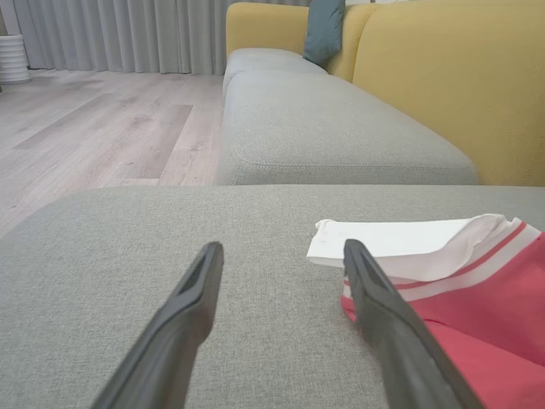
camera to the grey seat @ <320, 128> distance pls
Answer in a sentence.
The grey seat @ <320, 128> lies at roughly 70.2 centimeters from the camera.
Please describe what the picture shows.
The picture shows a two-fingered gripper above a grey upholstered surface with a red and white fabric item on it, with a grey and yellow sofa, a wood-look floor and grey curtains beyond.
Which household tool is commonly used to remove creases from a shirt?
A clothes iron.
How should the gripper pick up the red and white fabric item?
Pinch a fold gently and lift.
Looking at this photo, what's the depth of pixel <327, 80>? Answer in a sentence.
The distance between the lens and pixel <327, 80> is 131.6 centimeters.
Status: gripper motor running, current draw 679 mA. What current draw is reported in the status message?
679 mA
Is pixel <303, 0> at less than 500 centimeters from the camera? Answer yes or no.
yes
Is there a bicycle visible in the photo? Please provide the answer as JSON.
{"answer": "no"}
